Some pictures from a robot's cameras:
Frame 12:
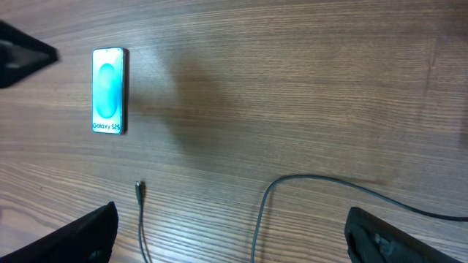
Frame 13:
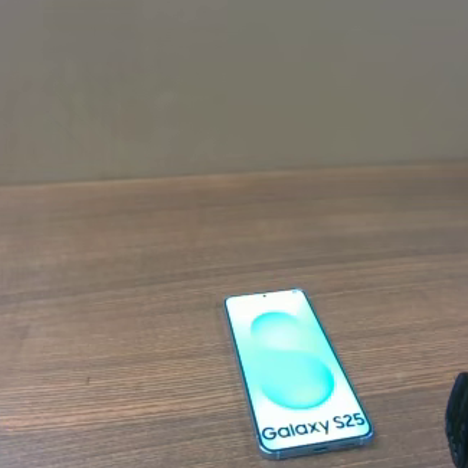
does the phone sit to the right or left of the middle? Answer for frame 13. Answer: Right.
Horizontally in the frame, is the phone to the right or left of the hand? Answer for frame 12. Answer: Left.
